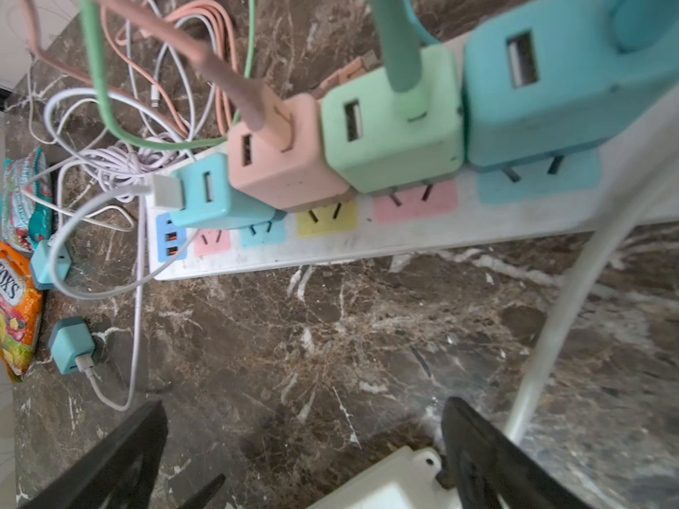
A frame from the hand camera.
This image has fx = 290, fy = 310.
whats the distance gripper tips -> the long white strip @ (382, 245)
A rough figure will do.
0.07 m
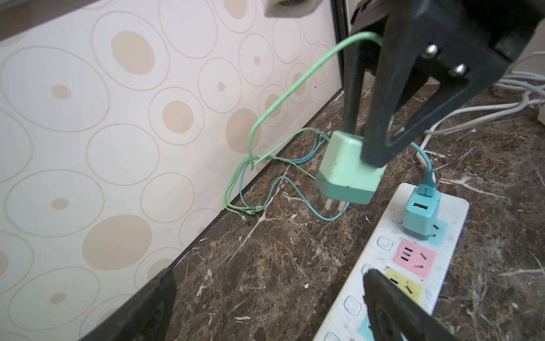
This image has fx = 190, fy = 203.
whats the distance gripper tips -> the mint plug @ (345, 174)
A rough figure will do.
0.08 m
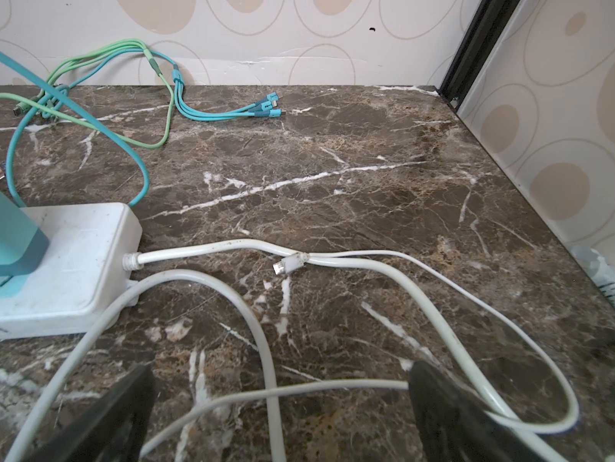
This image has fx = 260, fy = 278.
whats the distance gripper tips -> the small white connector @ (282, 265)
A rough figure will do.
0.10 m
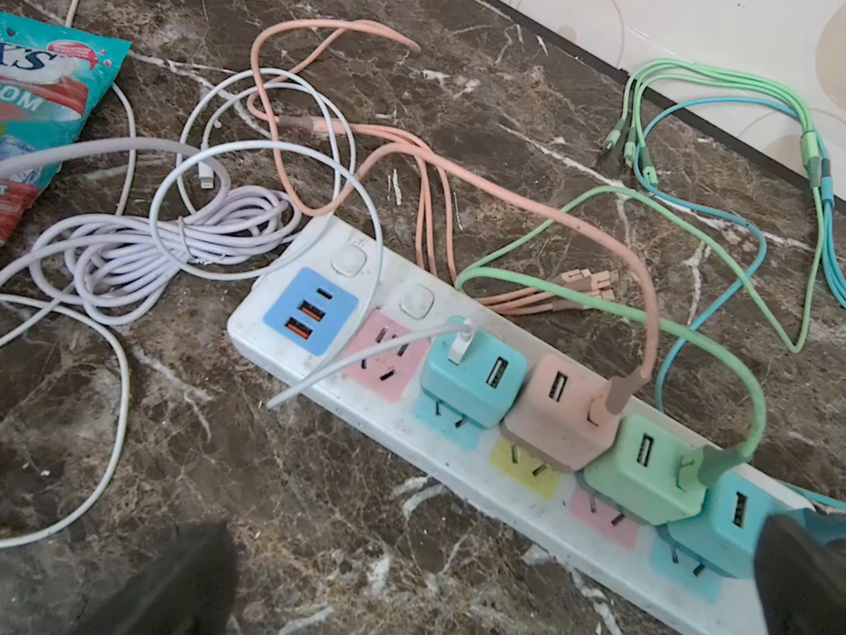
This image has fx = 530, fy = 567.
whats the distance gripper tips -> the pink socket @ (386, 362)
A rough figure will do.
0.17 m
